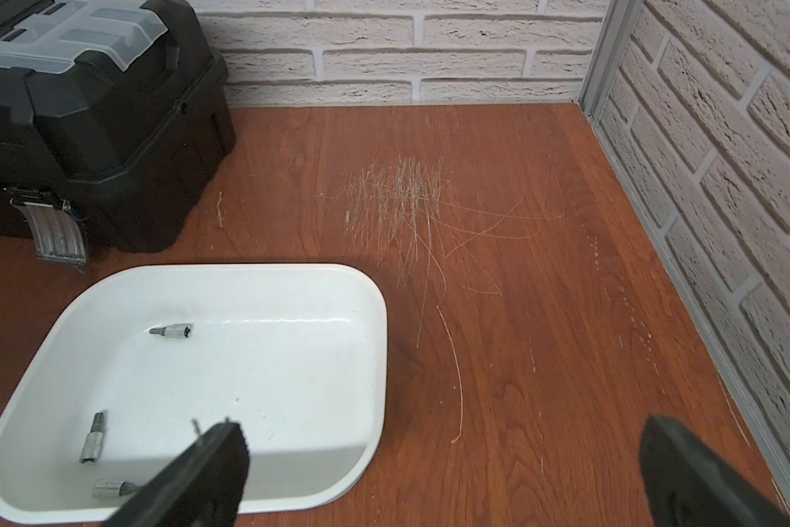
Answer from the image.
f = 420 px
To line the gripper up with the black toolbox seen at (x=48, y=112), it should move 29.7 cm left and 0.7 cm up.
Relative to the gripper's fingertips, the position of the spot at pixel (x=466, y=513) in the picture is lower.
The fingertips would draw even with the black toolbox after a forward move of 24.2 cm.
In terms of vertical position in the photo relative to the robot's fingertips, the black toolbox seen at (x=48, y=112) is further up.
